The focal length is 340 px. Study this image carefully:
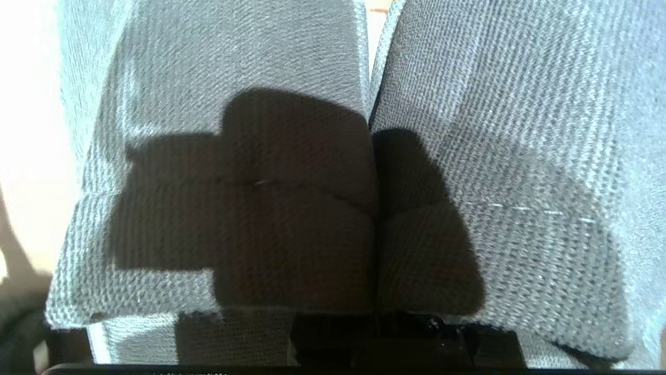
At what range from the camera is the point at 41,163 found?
0.395m

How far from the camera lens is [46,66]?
0.372 m

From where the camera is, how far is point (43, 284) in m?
0.431

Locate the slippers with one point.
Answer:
[333, 155]

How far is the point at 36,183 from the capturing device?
0.399 metres

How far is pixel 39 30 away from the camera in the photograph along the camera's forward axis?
363 millimetres

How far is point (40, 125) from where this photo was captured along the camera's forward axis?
38.5 centimetres

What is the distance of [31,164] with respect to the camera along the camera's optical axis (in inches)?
15.49

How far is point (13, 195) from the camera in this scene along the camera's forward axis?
1.309 ft

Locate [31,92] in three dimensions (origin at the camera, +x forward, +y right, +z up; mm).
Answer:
(376, -343, 107)

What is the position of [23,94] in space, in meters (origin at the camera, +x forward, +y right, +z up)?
(0.375, -0.351, 0.105)
